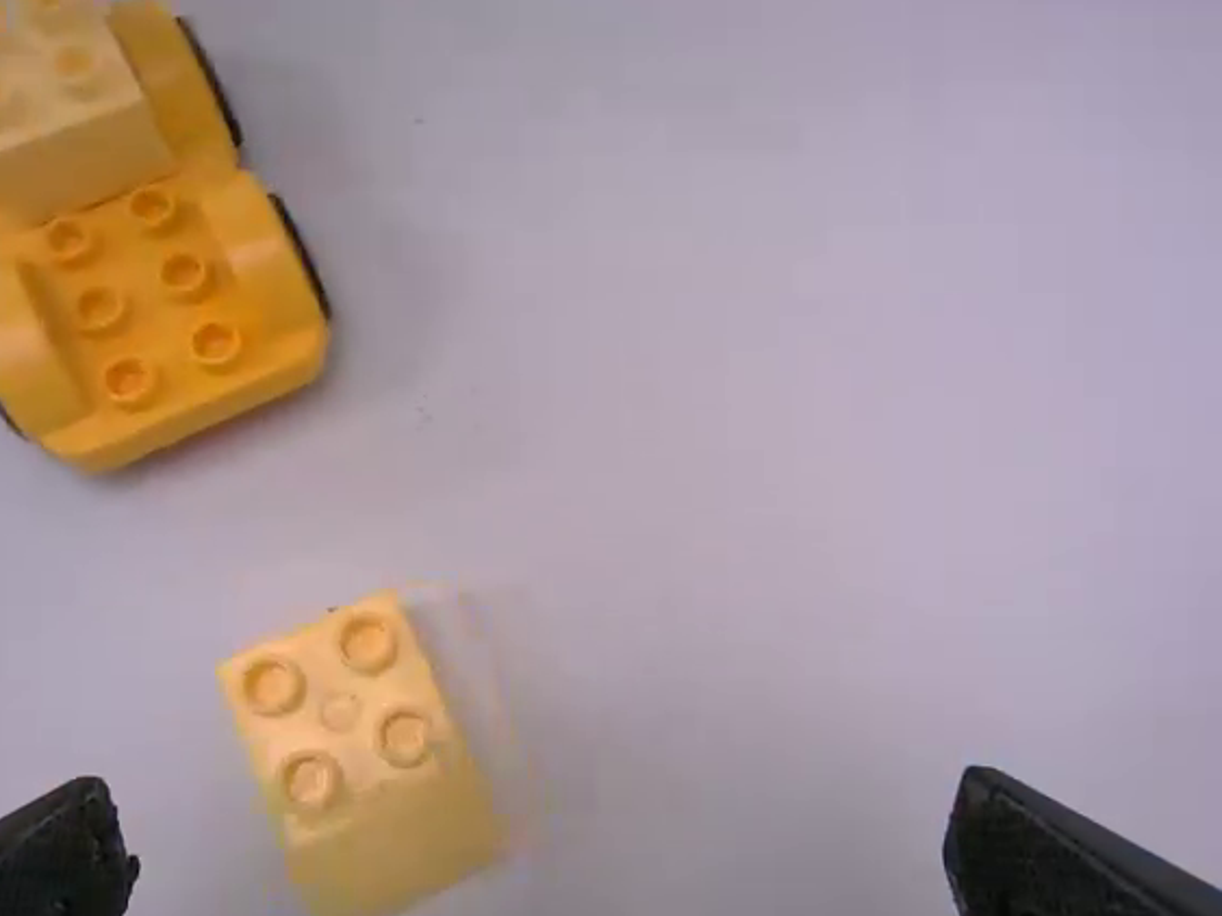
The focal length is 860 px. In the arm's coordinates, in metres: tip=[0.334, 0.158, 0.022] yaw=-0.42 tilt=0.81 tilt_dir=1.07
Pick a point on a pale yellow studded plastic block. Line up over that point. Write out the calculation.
Pale yellow studded plastic block: pixel (53, 144)
Where the gripper would land: (510, 825)
Offset right in the picture ≈ -0.081 m
Offset up in the picture ≈ 0.110 m
Picture right, in the arm's axes = (cos(yaw), sin(yaw)) = (cos(-0.42), sin(-0.42)) = (0.913, -0.408)
Picture up, in the arm's axes = (-sin(yaw), cos(yaw)) = (0.408, 0.913)
Move = offset right × picture right + offset up × picture up = -0.081 × (0.913, -0.408) + 0.110 × (0.408, 0.913) = (-0.029, 0.133) m
New position = tip + move = (0.334, 0.158) + (-0.029, 0.133) = (0.305, 0.291) m
Length of the move = √((-0.029)² + 0.133²) = 0.136 m
Already lined up (within 0.02 m)? 0.136 ≥ 0.02, so no
